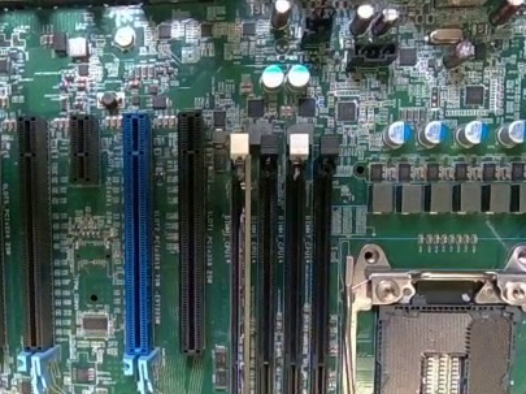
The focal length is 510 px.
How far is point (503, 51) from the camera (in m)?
0.184
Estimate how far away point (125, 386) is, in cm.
20.6
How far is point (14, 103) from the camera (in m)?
0.200
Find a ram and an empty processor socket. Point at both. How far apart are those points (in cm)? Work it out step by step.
Ram: at (242, 278), depth ≈ 19.7 cm
Empty processor socket: at (443, 373), depth ≈ 19.4 cm
Offset in the image plane ≈ 8.5 cm
Depth offset = 19.7 − 19.4 = 0.3 cm
Straight-line distance = √(offset in the image plane² + depth offset²) = √(8.5² + 0.3²) = 8.5 cm
